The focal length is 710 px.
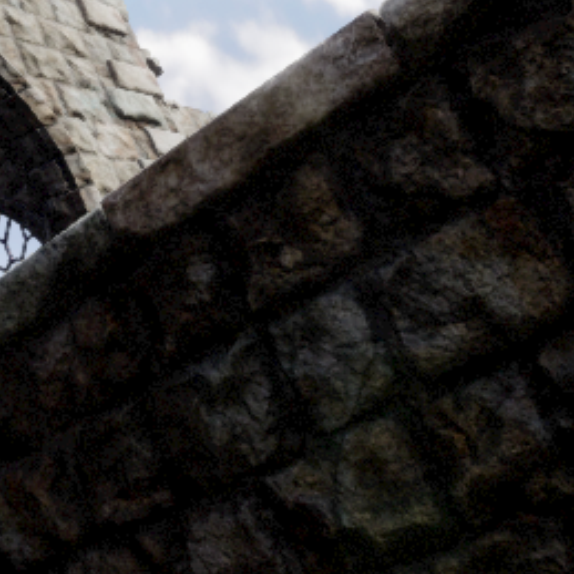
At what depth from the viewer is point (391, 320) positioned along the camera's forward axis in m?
2.16

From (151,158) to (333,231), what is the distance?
5784mm

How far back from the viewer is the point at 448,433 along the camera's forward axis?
2.10 meters

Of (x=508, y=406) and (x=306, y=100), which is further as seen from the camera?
(x=306, y=100)

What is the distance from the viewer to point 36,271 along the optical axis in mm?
2790

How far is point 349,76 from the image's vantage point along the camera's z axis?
210 centimetres

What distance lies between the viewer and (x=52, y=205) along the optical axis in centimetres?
636

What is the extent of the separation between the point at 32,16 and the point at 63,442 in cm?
563

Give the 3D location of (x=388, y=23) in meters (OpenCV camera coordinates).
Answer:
(0.31, -0.79, 2.04)

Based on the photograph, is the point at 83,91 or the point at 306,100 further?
the point at 83,91

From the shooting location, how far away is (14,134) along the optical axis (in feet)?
20.8

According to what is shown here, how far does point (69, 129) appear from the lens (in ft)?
22.1

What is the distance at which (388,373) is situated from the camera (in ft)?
7.14

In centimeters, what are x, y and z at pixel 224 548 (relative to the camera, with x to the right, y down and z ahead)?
(-20, 86, 252)

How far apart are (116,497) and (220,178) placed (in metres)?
1.24

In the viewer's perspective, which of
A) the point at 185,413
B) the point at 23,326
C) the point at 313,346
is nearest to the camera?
the point at 313,346

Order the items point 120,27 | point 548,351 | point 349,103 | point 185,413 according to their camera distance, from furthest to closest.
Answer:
1. point 120,27
2. point 185,413
3. point 349,103
4. point 548,351

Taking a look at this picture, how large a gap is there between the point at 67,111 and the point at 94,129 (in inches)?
12.5

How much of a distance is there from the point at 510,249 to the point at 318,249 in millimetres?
604

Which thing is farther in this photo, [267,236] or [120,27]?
[120,27]

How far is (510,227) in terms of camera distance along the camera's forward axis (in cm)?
196

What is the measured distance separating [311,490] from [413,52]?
1400mm

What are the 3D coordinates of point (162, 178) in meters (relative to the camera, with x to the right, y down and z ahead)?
(-0.43, -0.38, 2.47)
